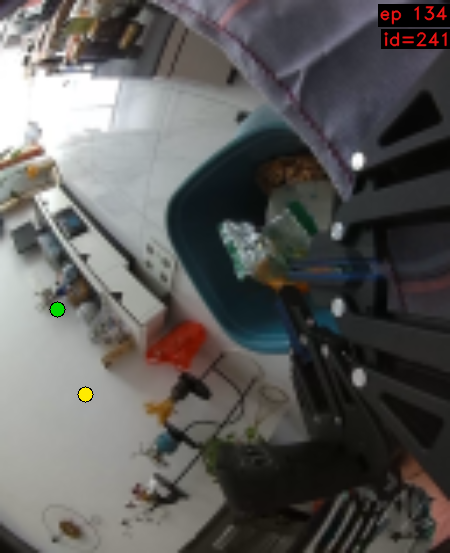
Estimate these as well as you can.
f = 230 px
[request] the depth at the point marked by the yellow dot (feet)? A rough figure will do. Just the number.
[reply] 4
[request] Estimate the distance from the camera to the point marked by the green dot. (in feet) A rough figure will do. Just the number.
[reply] 5
